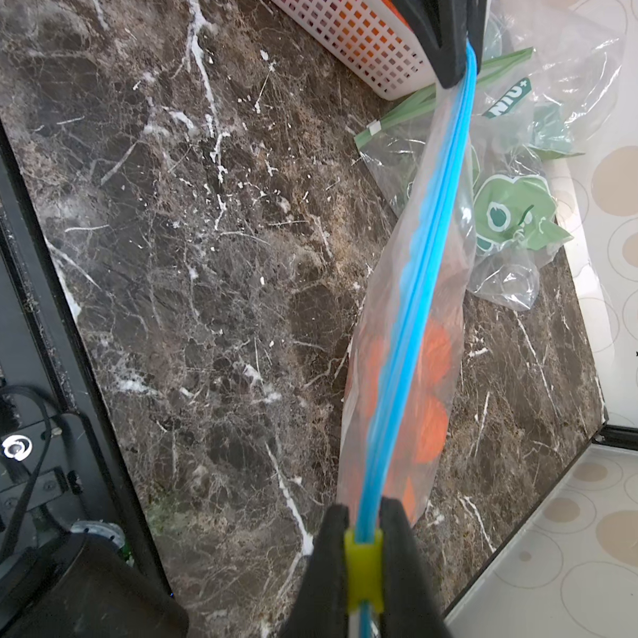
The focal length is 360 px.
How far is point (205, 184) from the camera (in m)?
0.318
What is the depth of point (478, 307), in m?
0.503
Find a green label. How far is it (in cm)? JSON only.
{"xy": [506, 102], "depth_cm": 42.6}
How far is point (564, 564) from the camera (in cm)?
49.7
